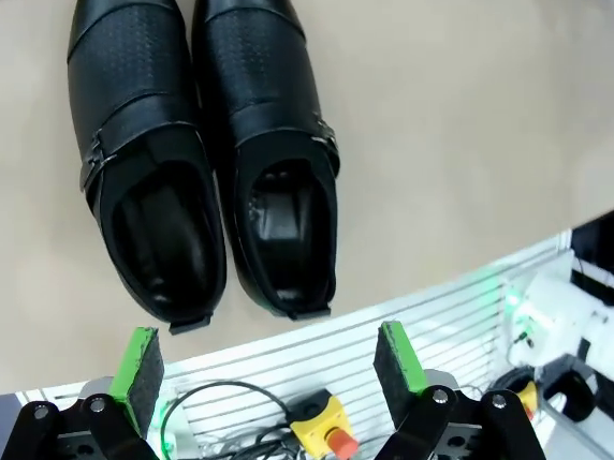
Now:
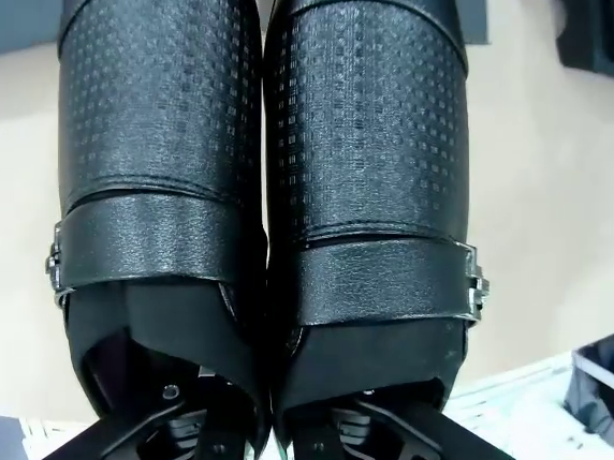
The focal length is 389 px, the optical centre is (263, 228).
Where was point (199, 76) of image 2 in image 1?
moved
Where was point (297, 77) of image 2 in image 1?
moved
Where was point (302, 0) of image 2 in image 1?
moved
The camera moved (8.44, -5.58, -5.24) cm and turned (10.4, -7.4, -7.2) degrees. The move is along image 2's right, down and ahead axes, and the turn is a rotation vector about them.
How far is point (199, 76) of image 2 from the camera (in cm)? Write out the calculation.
Same point in image 1: it moved, so can't triangulate
Estimated depth ≈ 9.9 cm
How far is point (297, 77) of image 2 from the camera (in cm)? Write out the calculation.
Same point in image 1: it moved, so can't triangulate
Estimated depth ≈ 11.0 cm
